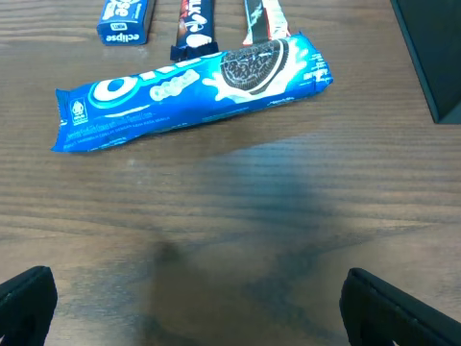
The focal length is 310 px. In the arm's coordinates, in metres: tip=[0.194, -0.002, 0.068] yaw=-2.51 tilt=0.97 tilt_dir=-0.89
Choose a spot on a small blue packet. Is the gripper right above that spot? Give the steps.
Small blue packet: at (224, 85)
Going straight down, the gripper lands at: (202, 311)
Error right in the picture: about 0.015 m
Error up in the picture: about 0.125 m
Picture right, in the arm's axes = (cos(yaw), sin(yaw)) = (cos(-2.51), sin(-2.51)) = (-0.807, -0.590)
Picture up, in the arm's axes = (-sin(yaw), cos(yaw)) = (0.590, -0.807)
Move = error right * picture right + error up * picture up = 0.015 * (-0.807, -0.590) + 0.125 * (0.590, -0.807) = (0.062, -0.110) m
Goal = tip + move = (0.194, -0.002) + (0.062, -0.110) = (0.256, -0.112) m
Length of the move = sqrt(0.062^2 + (-0.110)^2) = 0.126 m
Lined up (within 0.02 m)? 0.126 >= 0.02, so no
